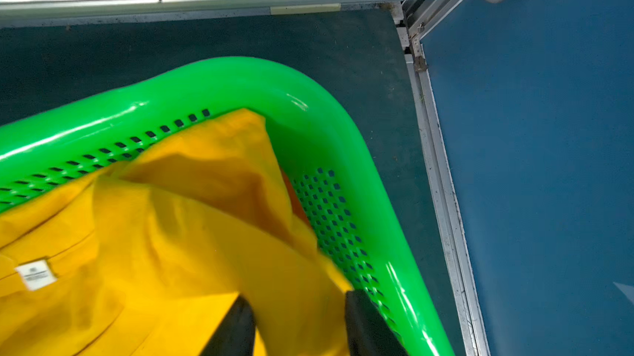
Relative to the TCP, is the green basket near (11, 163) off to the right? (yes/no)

No.

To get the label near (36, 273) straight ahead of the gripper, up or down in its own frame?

down

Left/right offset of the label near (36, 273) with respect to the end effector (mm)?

159 left

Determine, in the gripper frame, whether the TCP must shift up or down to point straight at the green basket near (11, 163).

up

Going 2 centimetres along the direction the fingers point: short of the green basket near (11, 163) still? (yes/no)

Yes.

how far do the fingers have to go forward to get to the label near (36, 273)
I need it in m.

0.047

